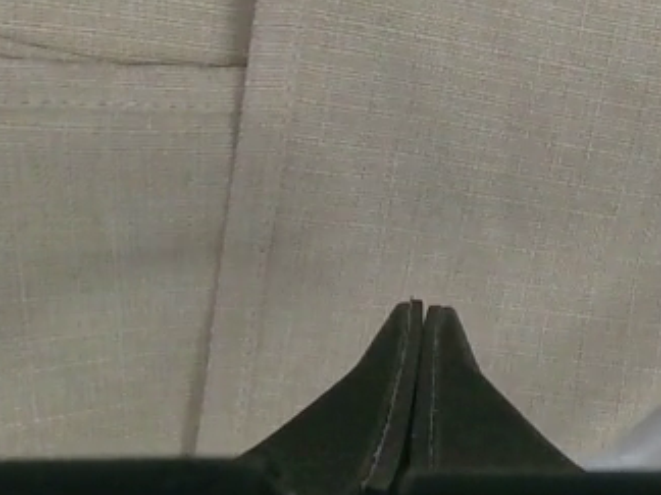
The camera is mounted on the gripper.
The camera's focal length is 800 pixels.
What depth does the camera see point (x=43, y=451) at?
Roughly 178 millimetres
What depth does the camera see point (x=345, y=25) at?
Roughly 165 millimetres
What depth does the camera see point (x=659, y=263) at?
Roughly 183 millimetres
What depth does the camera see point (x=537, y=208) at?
Roughly 182 millimetres
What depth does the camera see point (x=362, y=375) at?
Roughly 107 millimetres
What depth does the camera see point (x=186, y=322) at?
Roughly 183 millimetres
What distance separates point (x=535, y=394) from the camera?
Roughly 190 millimetres
